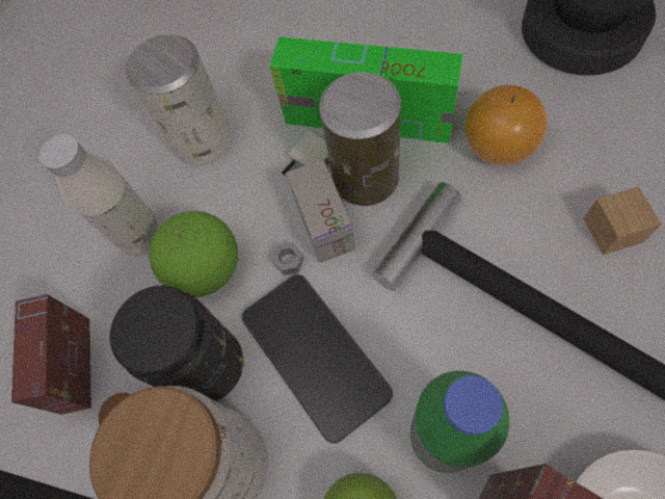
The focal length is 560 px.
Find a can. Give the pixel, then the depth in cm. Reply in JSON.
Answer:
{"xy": [180, 98], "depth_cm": 49.3}

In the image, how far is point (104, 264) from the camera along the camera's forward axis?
55.5cm

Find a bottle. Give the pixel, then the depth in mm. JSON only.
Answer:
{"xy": [100, 194], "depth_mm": 458}

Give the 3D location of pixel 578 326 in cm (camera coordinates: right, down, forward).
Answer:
(20.1, 6.3, 46.1)

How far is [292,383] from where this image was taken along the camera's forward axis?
48.2 centimetres

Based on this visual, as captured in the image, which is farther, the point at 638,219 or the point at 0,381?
the point at 0,381

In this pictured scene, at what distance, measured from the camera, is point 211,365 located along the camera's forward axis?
0.420m

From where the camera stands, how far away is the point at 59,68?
0.664 metres

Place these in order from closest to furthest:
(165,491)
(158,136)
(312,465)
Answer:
(165,491) → (312,465) → (158,136)

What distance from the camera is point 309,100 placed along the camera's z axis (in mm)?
554

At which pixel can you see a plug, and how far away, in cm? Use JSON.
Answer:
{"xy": [308, 151], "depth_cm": 56.6}

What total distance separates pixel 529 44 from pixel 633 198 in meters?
0.214

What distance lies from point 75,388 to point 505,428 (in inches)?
13.82

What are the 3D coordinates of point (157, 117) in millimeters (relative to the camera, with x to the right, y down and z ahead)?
(-161, -121, 519)

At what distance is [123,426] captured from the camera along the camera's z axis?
344 mm

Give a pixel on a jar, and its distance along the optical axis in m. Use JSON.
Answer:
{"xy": [176, 342], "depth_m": 0.385}

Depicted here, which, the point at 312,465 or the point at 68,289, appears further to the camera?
the point at 68,289

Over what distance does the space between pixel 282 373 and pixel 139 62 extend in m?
0.297

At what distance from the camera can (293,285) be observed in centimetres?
51.8

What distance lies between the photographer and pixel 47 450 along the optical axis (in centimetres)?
48.8

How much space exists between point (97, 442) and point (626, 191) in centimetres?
45.6
